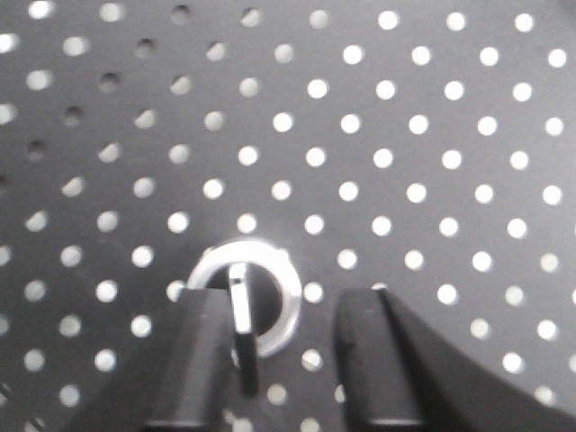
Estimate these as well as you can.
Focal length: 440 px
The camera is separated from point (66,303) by 15.1 cm.
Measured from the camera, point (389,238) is 16.1 cm away.
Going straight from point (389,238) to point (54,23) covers 13.7 cm.
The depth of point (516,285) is 16.6 cm.
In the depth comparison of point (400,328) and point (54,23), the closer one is point (400,328).
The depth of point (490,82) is 16.7 cm.
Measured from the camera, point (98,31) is 15.2 cm away.
